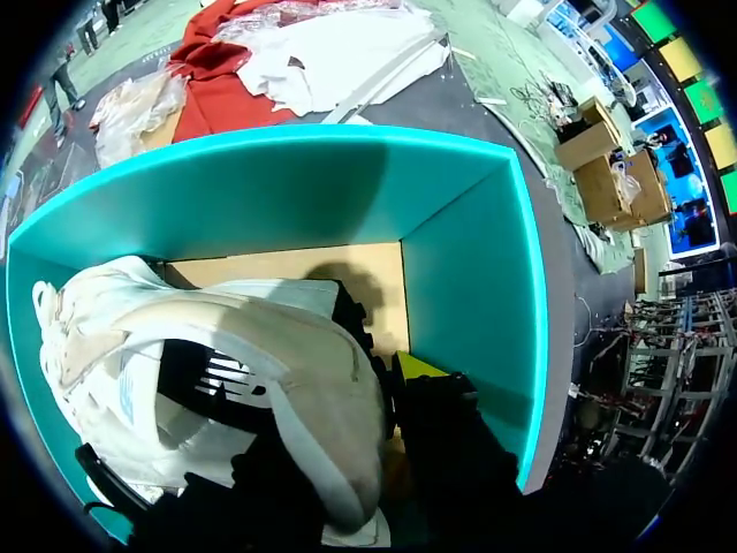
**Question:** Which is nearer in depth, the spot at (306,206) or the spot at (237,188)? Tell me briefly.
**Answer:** The spot at (237,188), by the look of it.

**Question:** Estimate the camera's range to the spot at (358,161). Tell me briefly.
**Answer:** Close to 7.5 centimetres.

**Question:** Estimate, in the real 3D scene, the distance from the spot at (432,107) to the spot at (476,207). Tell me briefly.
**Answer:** Somewhere around 142.9 centimetres.

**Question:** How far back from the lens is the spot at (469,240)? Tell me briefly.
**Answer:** 11.1 centimetres, roughly.

